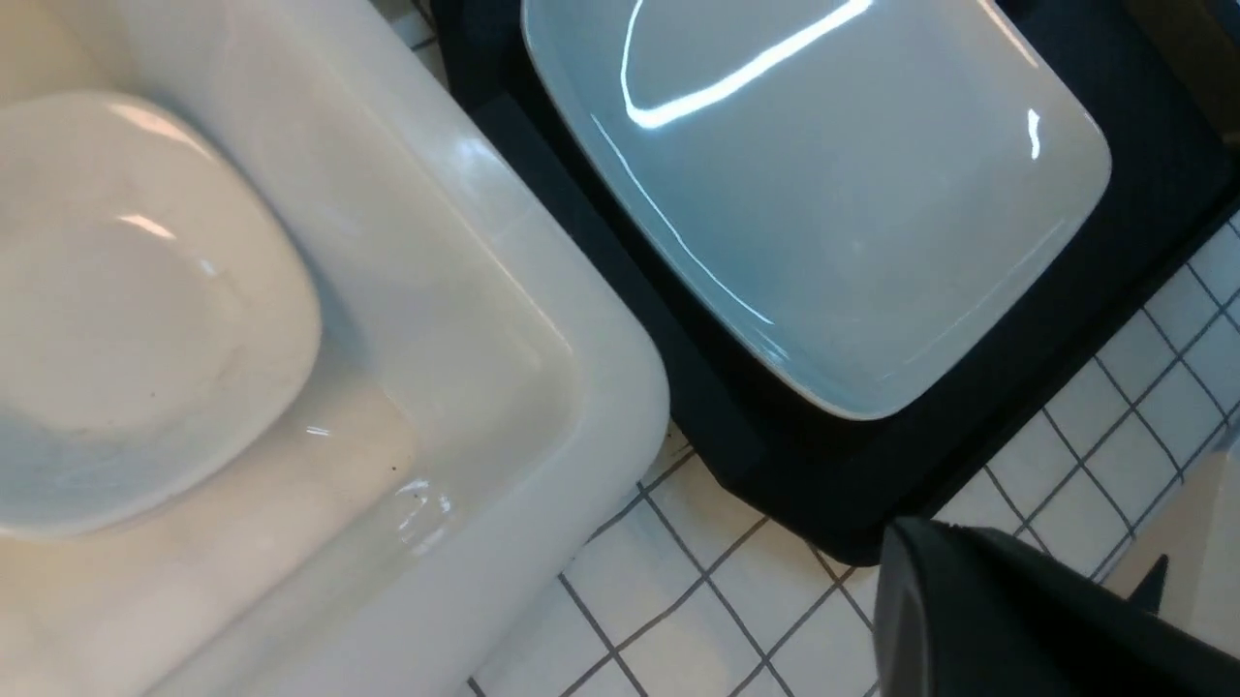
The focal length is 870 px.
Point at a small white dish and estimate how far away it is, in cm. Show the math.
Location: (126, 310)
Edges: (160, 109), (160, 501)
Size in the image = 501 - 109 = 392 px
Actual size: about 11.9 cm
Distance from the camera = focal length * actual size / size in the image = 870 * 11.9 / 392 = 26.4 cm
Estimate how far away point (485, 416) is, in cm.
25.1
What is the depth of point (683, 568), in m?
0.340
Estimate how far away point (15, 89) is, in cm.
30.0
